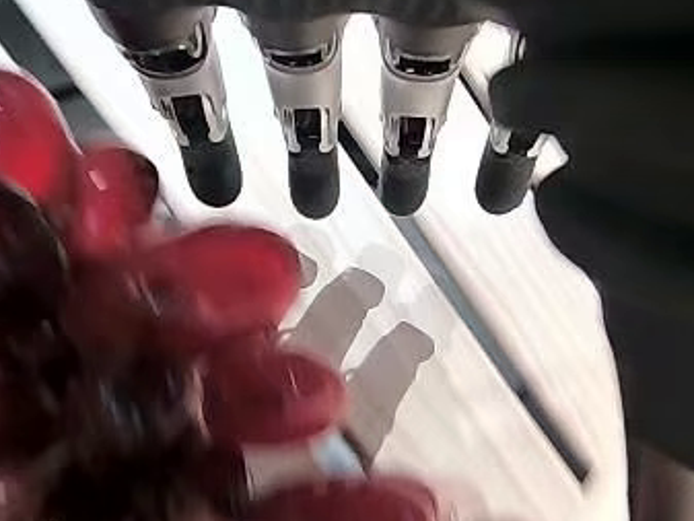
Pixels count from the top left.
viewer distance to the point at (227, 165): 0.147 meters
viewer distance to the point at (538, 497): 0.199 meters
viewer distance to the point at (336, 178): 0.160 meters
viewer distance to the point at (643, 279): 0.061 meters
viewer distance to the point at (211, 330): 0.102 meters
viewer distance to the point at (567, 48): 0.059 meters
